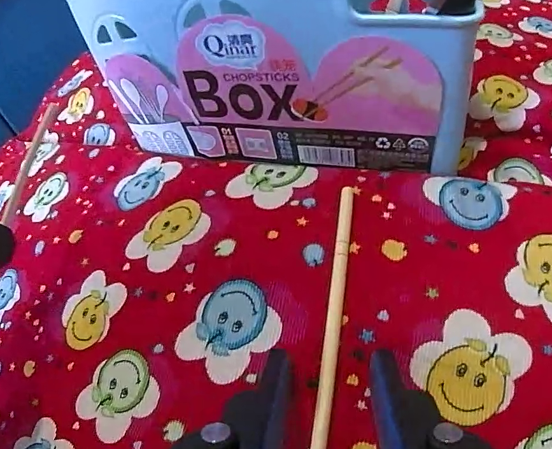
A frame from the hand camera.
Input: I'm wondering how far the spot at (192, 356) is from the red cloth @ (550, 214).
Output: 15 cm.
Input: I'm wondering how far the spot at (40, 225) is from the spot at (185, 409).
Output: 16 cm.
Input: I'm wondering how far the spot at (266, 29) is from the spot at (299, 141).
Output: 6 cm.
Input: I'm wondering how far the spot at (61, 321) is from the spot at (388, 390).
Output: 16 cm.
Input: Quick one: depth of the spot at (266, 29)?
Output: 13 cm.
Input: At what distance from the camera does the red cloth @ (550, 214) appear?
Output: 13 cm.
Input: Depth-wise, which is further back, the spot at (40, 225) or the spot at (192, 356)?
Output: The spot at (40, 225).
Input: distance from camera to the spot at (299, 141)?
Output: 17 cm.
